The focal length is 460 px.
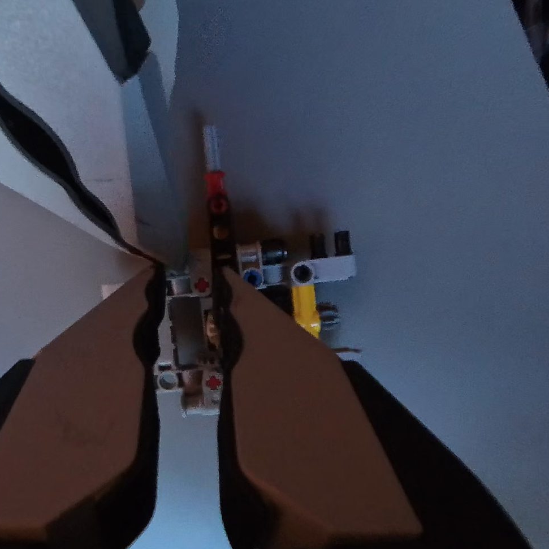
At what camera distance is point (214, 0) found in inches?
6.48

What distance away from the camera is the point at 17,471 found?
0.206ft

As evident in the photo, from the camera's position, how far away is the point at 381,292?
7.15 inches

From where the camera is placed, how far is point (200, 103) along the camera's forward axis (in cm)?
16.6

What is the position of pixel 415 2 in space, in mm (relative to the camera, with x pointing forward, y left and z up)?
(177, -44, 92)

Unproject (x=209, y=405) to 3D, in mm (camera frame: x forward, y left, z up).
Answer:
(149, 23, -45)

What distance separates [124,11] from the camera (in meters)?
0.080

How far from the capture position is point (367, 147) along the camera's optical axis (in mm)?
177

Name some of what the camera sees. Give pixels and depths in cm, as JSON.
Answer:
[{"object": "grey table", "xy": [413, 124], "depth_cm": 18.0}, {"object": "grey beam", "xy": [324, 270], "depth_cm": 15.7}, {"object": "black beam", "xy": [220, 237], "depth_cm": 15.0}, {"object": "small building-toy assembly", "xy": [187, 325], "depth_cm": 15.2}]

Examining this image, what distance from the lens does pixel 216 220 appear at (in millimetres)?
151

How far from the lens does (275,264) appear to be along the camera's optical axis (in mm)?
154
